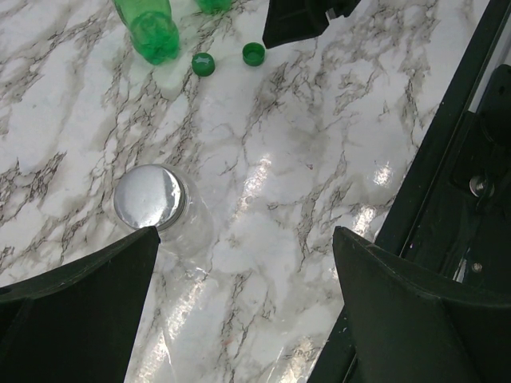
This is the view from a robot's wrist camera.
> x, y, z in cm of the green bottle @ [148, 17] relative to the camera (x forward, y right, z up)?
(34.6, -12.3, 19.9)
